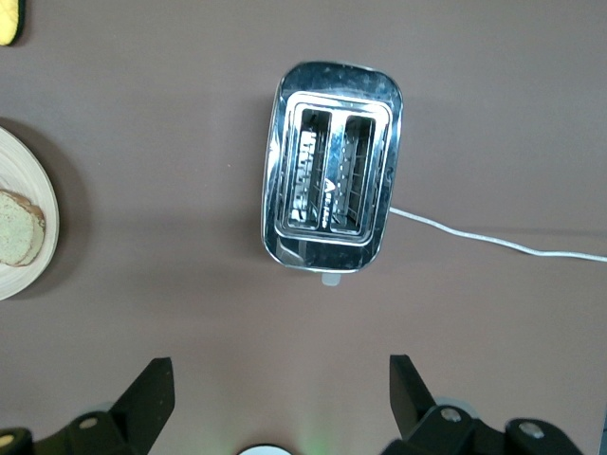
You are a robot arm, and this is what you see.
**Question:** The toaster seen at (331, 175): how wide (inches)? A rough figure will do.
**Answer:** 6 in

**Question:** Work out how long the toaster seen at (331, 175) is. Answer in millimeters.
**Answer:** 244 mm

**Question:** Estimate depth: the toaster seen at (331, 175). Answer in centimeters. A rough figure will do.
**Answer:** 44 cm

